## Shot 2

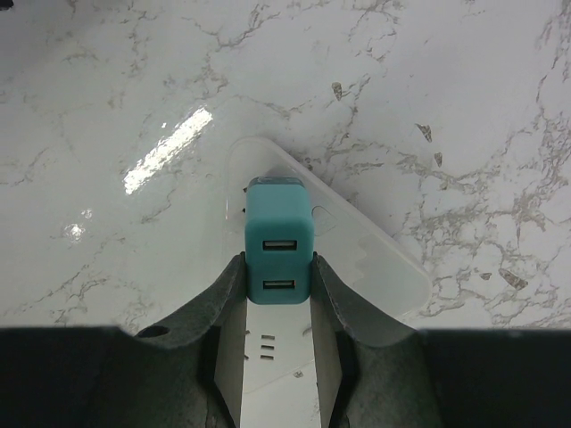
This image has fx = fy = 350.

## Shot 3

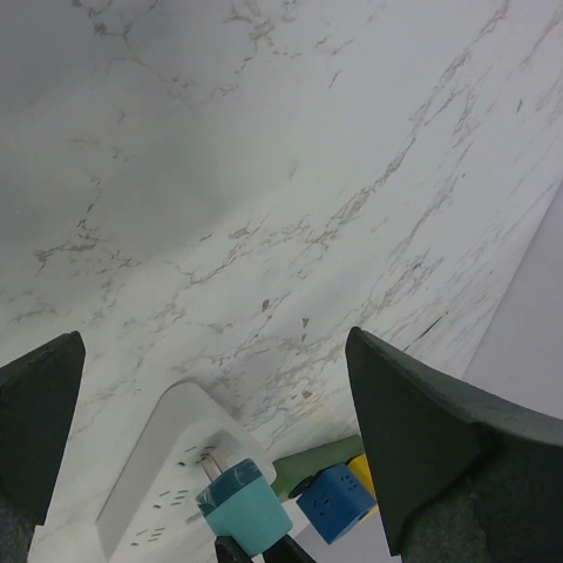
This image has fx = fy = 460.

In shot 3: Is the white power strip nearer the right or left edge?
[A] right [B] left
B

